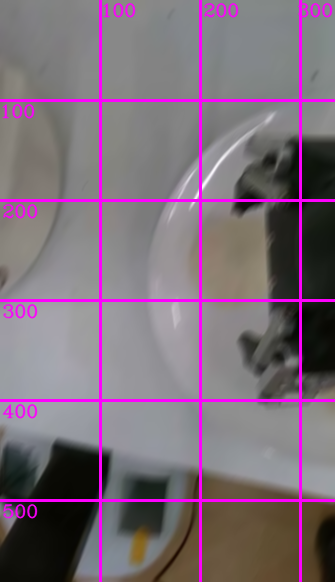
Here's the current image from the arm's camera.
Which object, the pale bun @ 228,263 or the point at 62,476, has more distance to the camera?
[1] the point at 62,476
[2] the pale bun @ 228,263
1
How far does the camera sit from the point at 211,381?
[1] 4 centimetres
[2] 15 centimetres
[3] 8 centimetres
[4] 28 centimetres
4
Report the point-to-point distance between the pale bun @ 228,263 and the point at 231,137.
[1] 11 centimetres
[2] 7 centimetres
1
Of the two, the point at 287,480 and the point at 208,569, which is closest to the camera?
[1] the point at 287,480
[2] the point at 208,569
1
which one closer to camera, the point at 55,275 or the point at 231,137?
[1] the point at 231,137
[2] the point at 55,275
1
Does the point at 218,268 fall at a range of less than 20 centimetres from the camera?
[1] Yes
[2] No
2
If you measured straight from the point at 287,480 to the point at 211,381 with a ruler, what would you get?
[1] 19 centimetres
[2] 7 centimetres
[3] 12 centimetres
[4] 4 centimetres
3
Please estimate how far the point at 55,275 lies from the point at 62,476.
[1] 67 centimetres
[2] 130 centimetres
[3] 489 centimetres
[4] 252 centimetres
1
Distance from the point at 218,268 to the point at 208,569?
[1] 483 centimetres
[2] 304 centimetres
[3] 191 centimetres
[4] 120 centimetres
4
